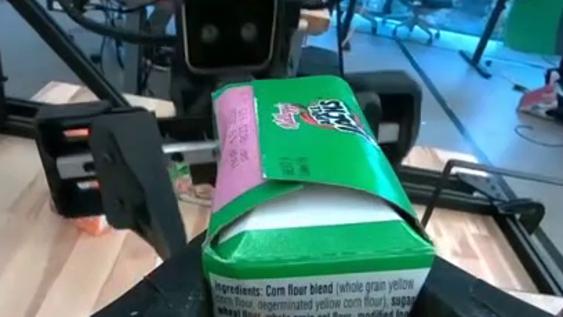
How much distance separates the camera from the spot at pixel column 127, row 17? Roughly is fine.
roughly 168 cm

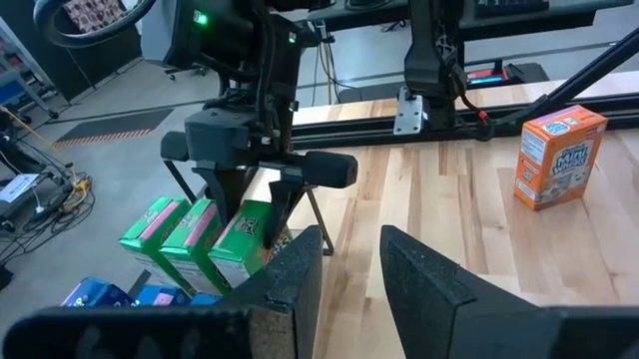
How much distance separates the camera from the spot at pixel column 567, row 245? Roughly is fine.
roughly 39 cm

